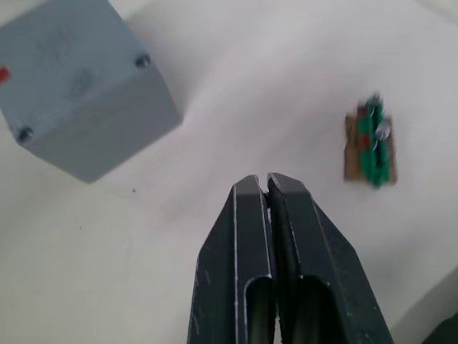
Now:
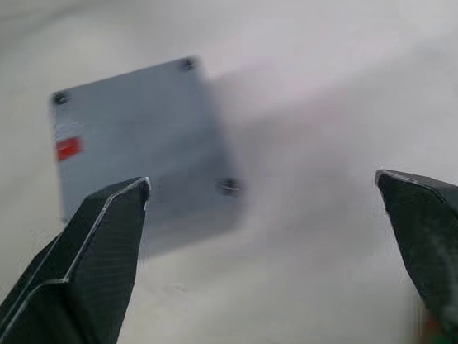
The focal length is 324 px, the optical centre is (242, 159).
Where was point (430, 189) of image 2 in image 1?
on the gripper
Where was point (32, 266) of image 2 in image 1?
on the gripper
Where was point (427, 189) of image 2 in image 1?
on the gripper
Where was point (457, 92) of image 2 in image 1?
out of view
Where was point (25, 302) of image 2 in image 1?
on the gripper
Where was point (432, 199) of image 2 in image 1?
on the gripper
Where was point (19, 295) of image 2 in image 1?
on the gripper
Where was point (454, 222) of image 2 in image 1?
on the gripper
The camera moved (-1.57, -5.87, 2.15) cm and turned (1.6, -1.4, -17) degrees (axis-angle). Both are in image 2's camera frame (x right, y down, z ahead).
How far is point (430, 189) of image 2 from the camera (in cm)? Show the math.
Same point in image 1: it moves with the camera, so can't triangulate
Depth by eye: about 7.4 cm
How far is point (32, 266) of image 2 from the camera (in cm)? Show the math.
Same point in image 1: it moves with the camera, so can't triangulate
Depth by eye: about 5.9 cm
